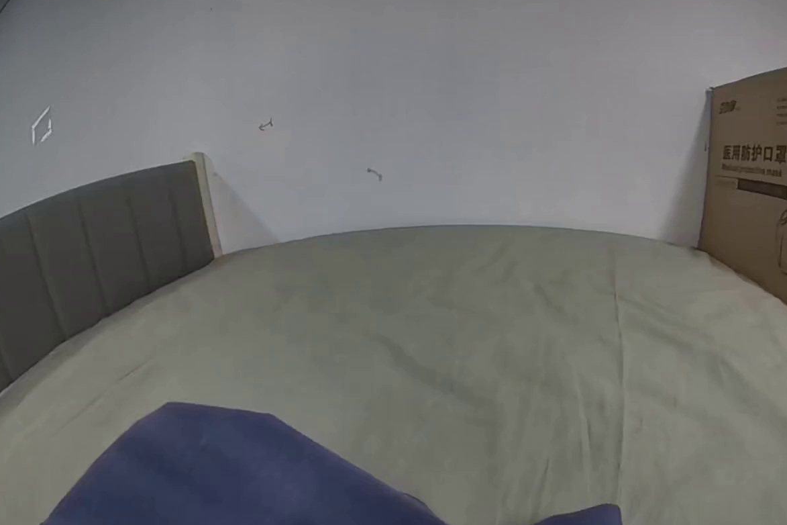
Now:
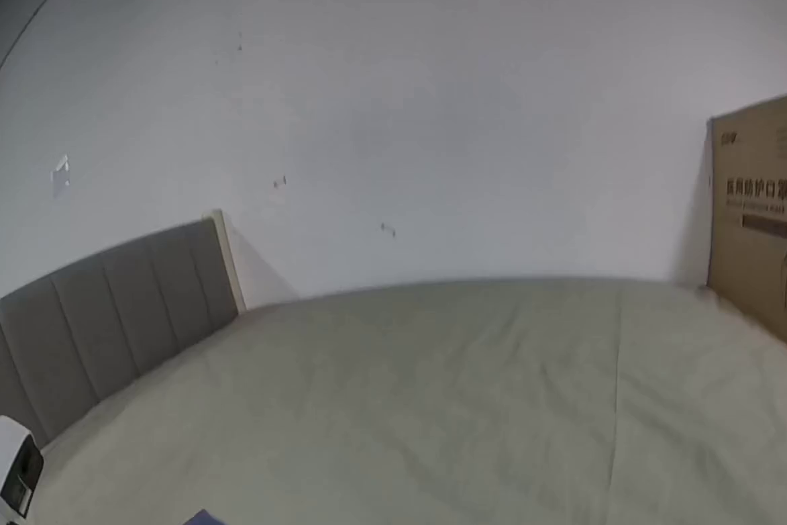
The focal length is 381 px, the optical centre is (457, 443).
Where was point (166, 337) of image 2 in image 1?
[139, 278]
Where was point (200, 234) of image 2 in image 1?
[180, 176]
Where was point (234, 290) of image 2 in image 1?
[211, 233]
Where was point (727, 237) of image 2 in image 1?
[721, 200]
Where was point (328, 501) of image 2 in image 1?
[301, 390]
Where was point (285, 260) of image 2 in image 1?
[266, 204]
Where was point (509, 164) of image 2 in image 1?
[503, 114]
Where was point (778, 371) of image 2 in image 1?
[775, 315]
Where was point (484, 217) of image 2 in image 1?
[474, 165]
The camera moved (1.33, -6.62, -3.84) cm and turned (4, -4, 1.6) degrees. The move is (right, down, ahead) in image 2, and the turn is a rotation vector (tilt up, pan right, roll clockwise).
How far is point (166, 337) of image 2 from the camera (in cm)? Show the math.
In image 1: (139, 278)
Lens distortion: too large to triangulate
Depth ≈ 83.9 cm
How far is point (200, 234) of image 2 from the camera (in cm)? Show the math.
In image 1: (180, 176)
Lens distortion: too large to triangulate
Depth ≈ 91.5 cm
